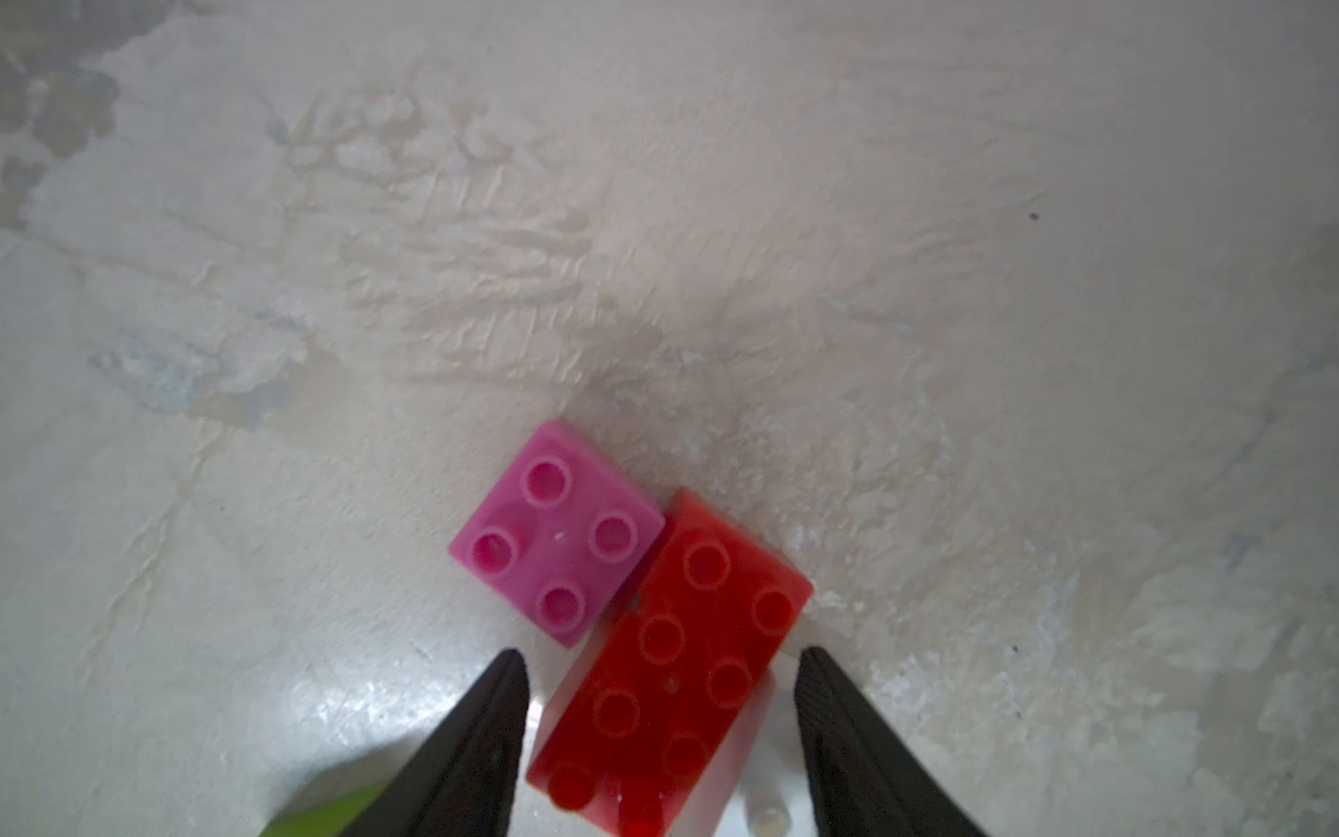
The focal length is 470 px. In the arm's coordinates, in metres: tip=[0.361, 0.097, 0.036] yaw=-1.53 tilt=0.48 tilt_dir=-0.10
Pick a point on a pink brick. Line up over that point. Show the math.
Pink brick: at (565, 527)
Spot straight below the gripper: (664, 683)
Error right in the picture ~ -0.020 m
Error up in the picture ~ 0.029 m
Picture right, in the arm's axes = (cos(yaw), sin(yaw)) = (cos(-1.53), sin(-1.53)) = (0.041, -0.999)
Picture up, in the arm's axes = (-sin(yaw), cos(yaw)) = (0.999, 0.041)
Move = error right * picture right + error up * picture up = -0.020 * (0.041, -0.999) + 0.029 * (0.999, 0.041) = (0.028, 0.021) m
Goal = tip + move = (0.361, 0.097) + (0.028, 0.021) = (0.389, 0.118) m
Length of the move = sqrt(0.028**2 + 0.021**2) = 0.035 m
Lined up before the move (within 0.02 m)? 0.035 >= 0.02, so no
